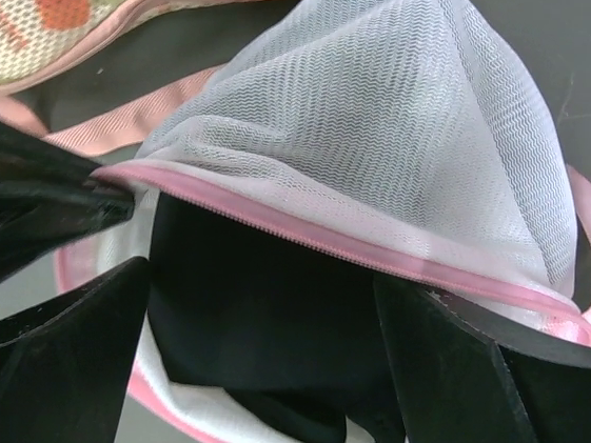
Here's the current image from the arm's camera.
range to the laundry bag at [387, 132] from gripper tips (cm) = 6.4
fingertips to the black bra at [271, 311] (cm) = 1.7
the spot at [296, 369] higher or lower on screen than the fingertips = lower
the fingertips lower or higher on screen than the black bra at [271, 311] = higher
